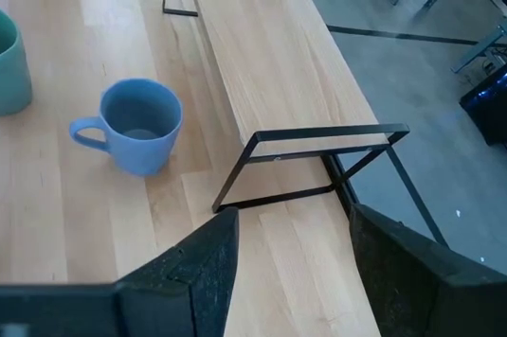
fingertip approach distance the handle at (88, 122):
22 cm.
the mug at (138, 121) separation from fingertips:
35 cm.
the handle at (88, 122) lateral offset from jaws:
Left: 20 cm.
